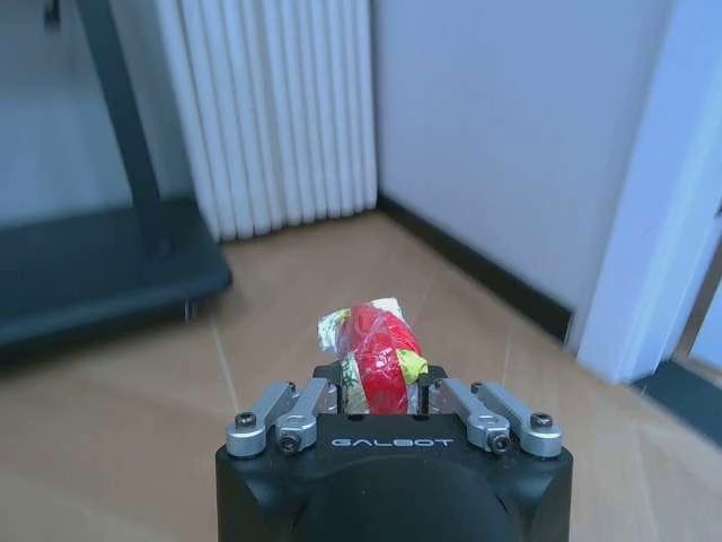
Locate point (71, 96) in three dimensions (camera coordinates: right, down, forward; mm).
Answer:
(-535, -336, 826)

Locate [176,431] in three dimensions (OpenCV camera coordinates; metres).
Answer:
(-0.202, 0.179, 0.499)

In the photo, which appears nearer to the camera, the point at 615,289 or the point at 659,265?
the point at 659,265

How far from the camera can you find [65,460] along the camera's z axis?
1.537 feet

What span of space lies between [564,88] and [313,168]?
51.5cm

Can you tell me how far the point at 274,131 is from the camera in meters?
0.864

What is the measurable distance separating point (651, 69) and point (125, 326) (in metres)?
0.742

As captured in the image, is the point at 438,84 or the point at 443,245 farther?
the point at 443,245

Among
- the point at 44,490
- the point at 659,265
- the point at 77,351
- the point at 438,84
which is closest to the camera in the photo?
the point at 44,490

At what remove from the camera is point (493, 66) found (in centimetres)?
62.8

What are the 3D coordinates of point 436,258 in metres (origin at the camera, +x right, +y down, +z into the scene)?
(0.154, -0.031, 0.840)

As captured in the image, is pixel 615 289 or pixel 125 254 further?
pixel 125 254

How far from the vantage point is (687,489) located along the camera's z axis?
0.428m

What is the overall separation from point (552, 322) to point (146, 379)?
21.91 inches

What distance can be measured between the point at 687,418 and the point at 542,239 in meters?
0.273

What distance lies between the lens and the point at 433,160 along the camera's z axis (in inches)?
32.26

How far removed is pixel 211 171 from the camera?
839 millimetres

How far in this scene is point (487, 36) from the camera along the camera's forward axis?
24.54 inches

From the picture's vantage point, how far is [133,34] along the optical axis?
0.809 m

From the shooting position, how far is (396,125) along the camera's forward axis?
90.1 centimetres

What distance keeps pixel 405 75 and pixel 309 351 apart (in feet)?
1.806

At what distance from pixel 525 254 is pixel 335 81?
0.495 metres

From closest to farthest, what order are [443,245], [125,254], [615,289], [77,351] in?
1. [615,289]
2. [77,351]
3. [125,254]
4. [443,245]
